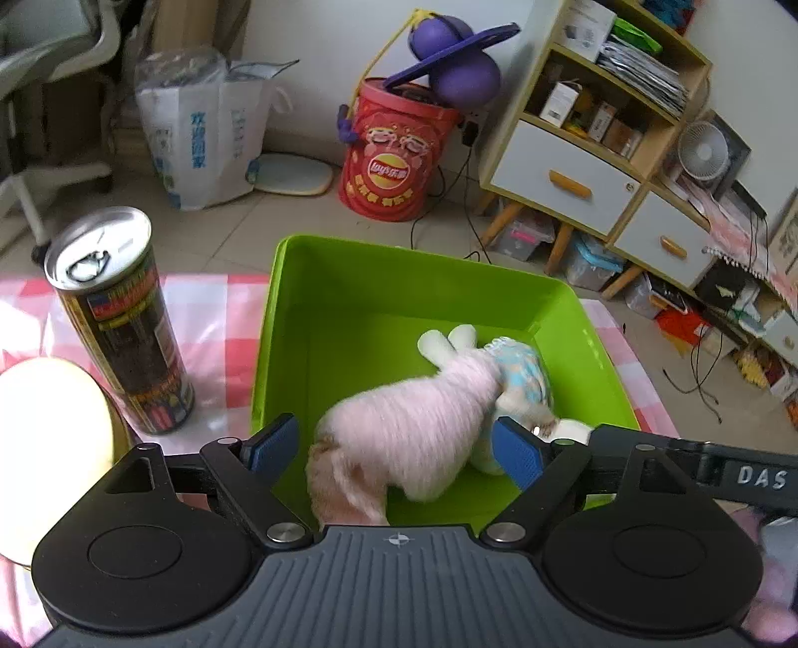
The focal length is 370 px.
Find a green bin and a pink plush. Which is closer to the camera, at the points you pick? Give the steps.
Green bin: pixel (399, 294), depth ≈ 29.4 cm
Pink plush: pixel (413, 428), depth ≈ 18.2 cm
Depths: 18.2 < 29.4
Closer: pink plush
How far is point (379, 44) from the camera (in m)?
0.795
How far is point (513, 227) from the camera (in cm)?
94.0
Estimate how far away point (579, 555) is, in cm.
4.9
